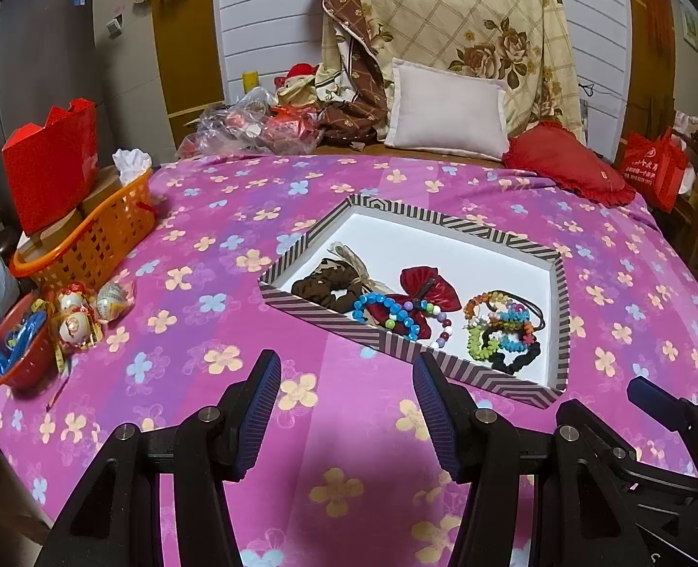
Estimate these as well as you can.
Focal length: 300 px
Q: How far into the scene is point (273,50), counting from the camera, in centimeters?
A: Around 88.1 cm.
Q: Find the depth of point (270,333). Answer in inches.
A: About 12.0 in from the camera.
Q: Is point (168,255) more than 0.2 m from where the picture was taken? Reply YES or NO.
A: YES
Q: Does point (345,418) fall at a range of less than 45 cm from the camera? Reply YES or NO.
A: YES
